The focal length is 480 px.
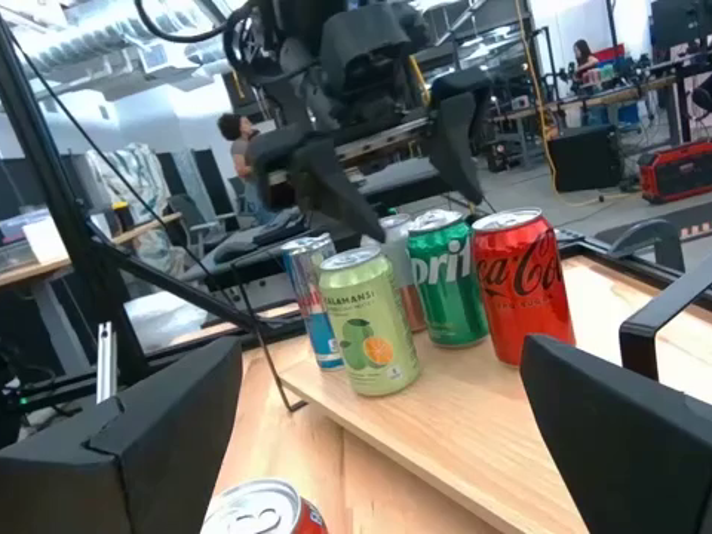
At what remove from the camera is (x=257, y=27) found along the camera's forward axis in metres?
0.40

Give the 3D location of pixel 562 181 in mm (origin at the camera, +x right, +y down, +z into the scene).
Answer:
(1775, -733, 4166)

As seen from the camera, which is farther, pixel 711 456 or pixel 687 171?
pixel 687 171

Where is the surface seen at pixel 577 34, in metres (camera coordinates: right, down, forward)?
(2.091, -2.193, 4.570)

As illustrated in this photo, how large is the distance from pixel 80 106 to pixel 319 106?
4948 millimetres

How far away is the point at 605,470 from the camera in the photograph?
0.256 feet

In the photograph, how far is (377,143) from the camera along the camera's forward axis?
1.183 ft

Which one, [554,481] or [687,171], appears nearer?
[554,481]

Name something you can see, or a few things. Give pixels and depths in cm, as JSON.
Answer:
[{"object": "red can", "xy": [522, 282], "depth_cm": 36.9}, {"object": "green Sprite can", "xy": [448, 282], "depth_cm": 44.4}]

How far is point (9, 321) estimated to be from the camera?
91.84 inches

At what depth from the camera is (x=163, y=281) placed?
0.73m

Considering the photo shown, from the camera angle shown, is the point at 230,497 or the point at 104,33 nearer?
the point at 230,497

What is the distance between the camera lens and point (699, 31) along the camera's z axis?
371.5 cm

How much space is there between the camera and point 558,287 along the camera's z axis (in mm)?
379

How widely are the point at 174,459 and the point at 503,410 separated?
0.33m

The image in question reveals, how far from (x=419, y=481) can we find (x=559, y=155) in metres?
4.25

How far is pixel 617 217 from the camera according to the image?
3.31m

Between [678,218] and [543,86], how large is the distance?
89.68 inches
